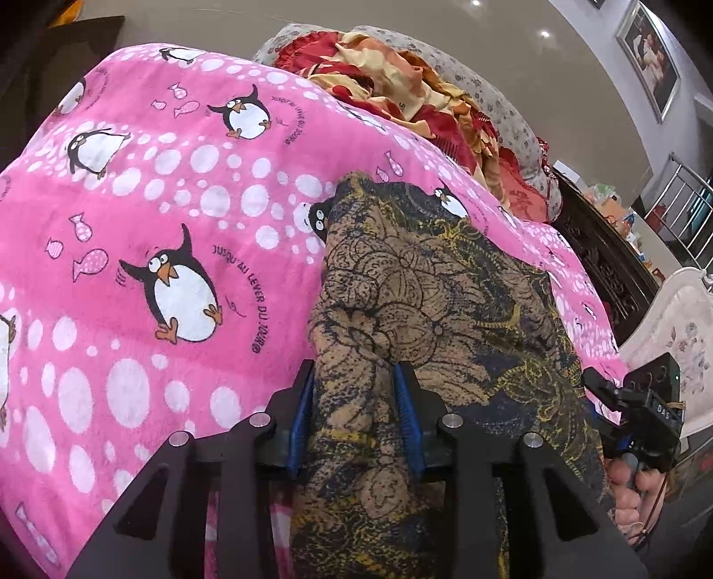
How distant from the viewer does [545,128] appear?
96.0cm

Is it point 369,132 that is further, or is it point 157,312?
point 369,132

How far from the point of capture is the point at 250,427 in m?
0.07

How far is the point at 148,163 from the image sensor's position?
0.369 feet

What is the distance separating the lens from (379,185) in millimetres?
175

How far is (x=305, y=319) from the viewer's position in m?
0.13

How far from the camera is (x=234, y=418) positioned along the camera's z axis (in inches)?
3.40

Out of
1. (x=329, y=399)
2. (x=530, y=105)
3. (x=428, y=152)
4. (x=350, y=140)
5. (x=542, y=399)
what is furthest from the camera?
(x=530, y=105)

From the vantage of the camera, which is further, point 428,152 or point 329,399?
point 428,152

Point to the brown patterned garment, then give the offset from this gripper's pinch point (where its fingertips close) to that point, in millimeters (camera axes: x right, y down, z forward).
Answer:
(427, 285), offset (37, -41, 9)

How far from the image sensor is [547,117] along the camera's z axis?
90.9cm

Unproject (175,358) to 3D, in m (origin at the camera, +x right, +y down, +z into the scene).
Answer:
(-0.068, 0.023, 0.085)

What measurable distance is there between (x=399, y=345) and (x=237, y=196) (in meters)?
0.12

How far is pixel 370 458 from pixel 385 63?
0.68 m

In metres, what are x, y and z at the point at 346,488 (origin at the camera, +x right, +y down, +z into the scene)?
(-0.003, 0.059, 0.070)

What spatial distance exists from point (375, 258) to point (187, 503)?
121 mm

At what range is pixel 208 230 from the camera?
0.12 metres

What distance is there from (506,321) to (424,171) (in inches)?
6.11

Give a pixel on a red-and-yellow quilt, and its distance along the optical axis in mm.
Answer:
(400, 76), 469 mm

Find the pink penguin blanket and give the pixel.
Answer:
[169,187]
